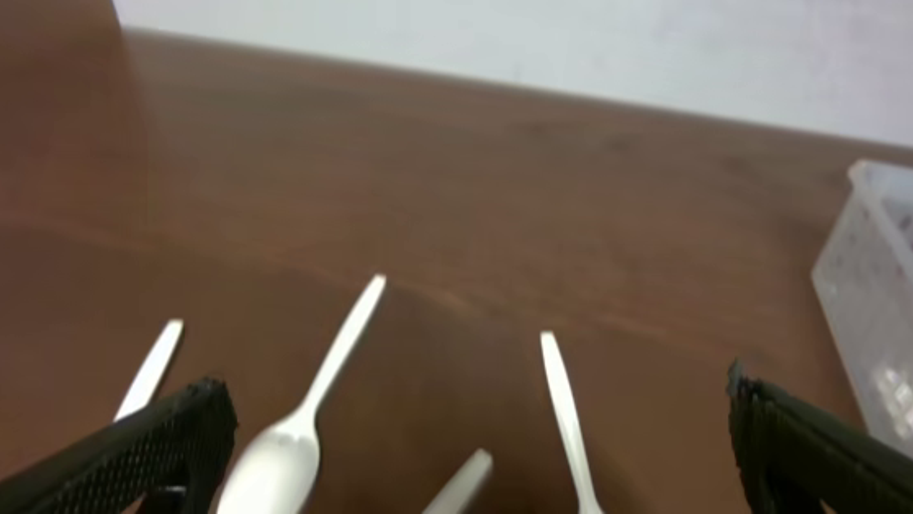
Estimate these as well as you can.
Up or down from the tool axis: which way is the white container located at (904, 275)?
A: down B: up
A
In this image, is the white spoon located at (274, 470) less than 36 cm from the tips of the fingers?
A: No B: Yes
B
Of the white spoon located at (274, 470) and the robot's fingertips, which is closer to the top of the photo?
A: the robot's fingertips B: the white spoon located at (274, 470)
A
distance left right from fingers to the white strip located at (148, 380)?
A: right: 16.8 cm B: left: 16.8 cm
B
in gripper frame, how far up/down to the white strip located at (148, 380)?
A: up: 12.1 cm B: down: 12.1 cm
B
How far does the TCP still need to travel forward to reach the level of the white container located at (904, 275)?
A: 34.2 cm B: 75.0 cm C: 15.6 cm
C
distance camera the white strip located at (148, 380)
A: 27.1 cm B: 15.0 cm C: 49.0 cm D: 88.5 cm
A
